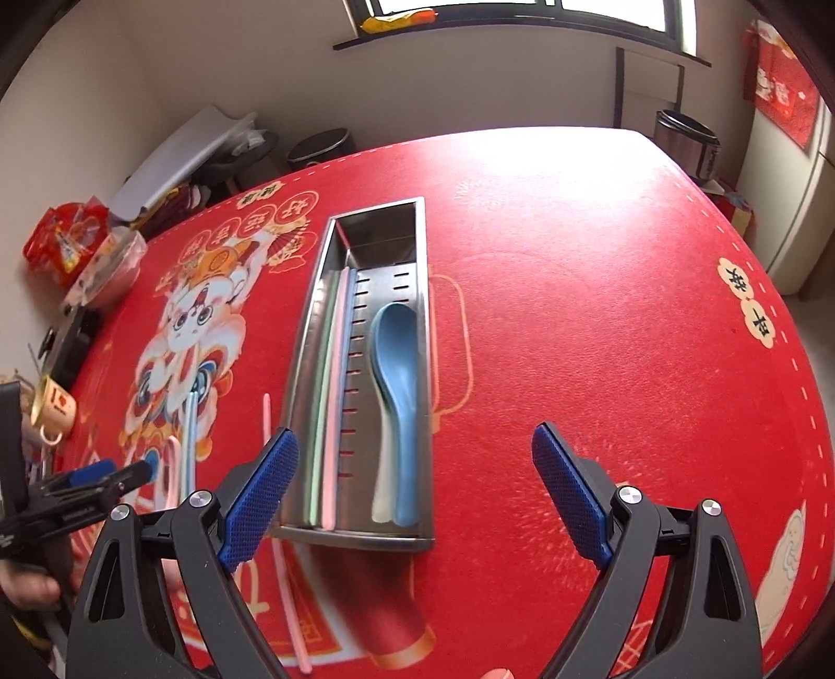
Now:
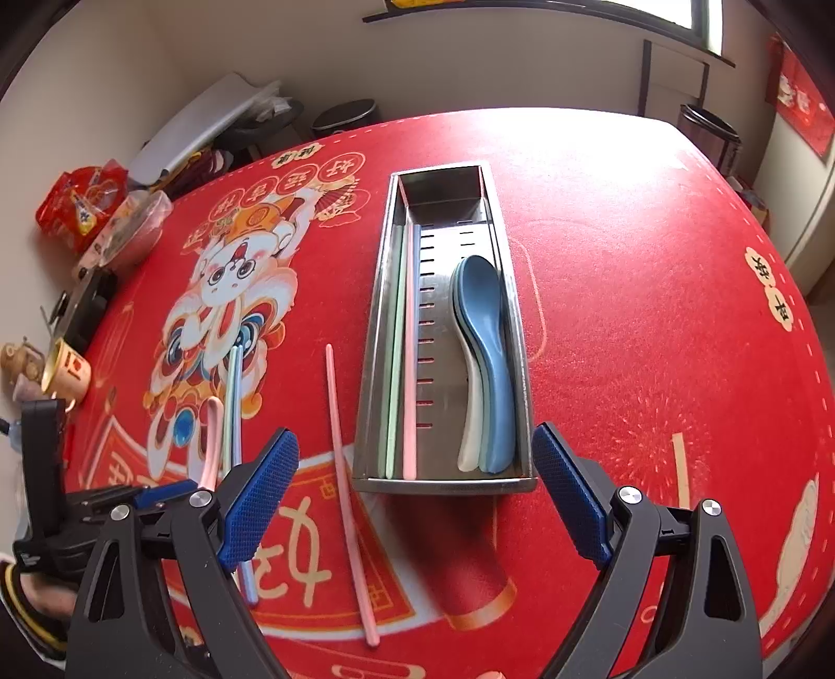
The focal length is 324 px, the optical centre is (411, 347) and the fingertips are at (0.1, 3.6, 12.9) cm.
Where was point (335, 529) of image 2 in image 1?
[270, 567]
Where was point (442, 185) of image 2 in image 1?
[381, 224]
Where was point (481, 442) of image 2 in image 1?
[393, 495]
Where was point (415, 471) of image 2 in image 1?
[334, 520]
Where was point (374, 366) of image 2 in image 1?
[291, 420]
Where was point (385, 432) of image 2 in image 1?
[309, 481]
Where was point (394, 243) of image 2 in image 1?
[330, 290]
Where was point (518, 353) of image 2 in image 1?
[426, 406]
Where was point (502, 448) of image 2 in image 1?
[407, 505]
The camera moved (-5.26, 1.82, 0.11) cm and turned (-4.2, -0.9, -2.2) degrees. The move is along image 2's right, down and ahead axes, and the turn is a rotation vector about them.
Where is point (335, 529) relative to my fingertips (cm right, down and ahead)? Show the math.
In image 1: (270, 567)
Lens distortion: too large to triangulate
Depth ≈ 18.7 cm
Right of the camera ≈ -5.1 cm
Down from the camera ≈ 12.2 cm
From the fingertips = (right, down, depth) - fingertips = (-5.1, 12.2, 18.7) - (0.1, 3.6, 12.9) = (-5.2, 8.6, 5.8) cm
Between the fingers? no
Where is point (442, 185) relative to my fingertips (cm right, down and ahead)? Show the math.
In image 1: (381, 224)
Lens distortion: too large to triangulate
Depth ≈ 29.5 cm
Right of the camera ≈ 3.1 cm
Down from the camera ≈ -16.3 cm
From the fingertips = (right, down, depth) - fingertips = (3.1, -16.3, 29.5) - (0.1, 3.6, 12.9) = (3.0, -19.9, 16.6) cm
Between the fingers? no
